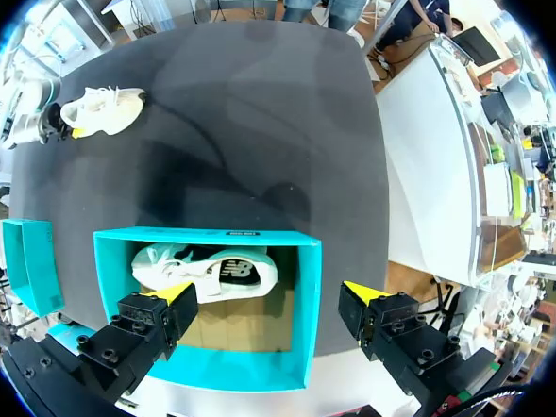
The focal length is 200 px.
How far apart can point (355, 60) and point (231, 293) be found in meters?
0.682

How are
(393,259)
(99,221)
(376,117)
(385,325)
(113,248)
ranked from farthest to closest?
(393,259), (376,117), (99,221), (113,248), (385,325)

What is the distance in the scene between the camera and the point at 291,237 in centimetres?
29.5

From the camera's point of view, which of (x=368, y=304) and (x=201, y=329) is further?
(x=201, y=329)

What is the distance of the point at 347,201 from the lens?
0.426 metres

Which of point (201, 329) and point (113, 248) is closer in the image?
point (113, 248)

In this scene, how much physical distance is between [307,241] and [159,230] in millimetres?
258

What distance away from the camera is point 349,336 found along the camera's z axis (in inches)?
16.48

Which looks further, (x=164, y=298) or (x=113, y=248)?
(x=113, y=248)

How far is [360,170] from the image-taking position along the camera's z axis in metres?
0.433

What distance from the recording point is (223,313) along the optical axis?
378 millimetres

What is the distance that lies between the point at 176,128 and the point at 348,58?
20.46 inches

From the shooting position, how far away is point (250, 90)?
40.7 centimetres

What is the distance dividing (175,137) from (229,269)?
1.012ft

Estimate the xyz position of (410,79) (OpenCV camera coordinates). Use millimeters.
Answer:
(736, -704, 743)

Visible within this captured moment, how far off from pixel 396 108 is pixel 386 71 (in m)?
0.822

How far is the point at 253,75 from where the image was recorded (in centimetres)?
40.9

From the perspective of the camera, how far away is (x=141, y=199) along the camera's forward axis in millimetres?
371

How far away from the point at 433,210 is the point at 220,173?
0.945m

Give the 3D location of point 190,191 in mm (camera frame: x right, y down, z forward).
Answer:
(-182, -35, 386)

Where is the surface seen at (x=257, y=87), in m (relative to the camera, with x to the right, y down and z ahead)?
(-0.046, -0.288, 0.410)

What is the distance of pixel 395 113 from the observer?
3.100 ft

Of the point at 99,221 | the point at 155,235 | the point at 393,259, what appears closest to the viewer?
the point at 155,235
